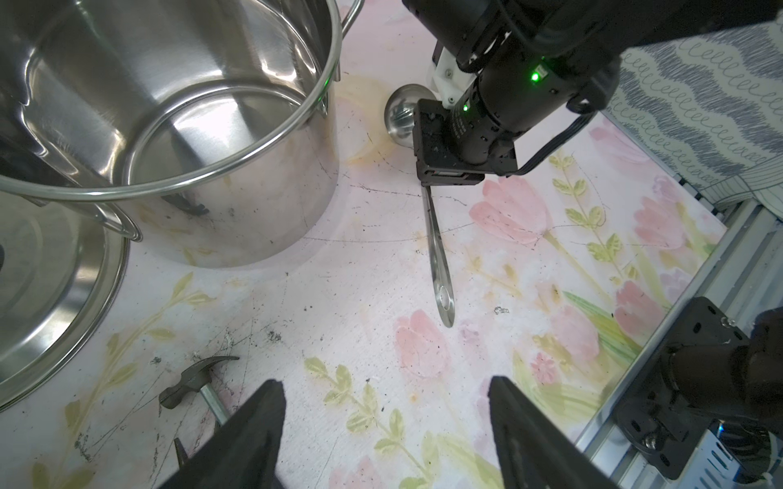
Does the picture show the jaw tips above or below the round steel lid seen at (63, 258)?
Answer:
below
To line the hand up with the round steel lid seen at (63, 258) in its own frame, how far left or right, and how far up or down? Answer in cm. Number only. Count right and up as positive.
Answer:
(-32.5, -5.4)
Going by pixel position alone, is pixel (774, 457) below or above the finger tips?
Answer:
below
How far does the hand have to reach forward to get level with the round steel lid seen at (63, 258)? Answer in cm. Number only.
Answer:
17.6
